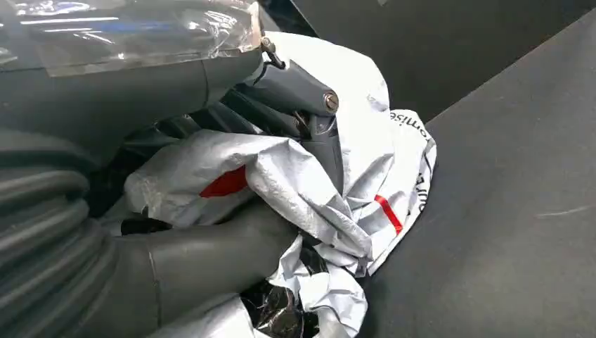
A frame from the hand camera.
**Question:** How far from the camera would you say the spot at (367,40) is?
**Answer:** about 20.7cm

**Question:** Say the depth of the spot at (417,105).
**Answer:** about 21.2cm

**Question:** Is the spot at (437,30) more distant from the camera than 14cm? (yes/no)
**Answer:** yes

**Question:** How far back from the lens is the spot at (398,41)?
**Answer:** about 20.2cm

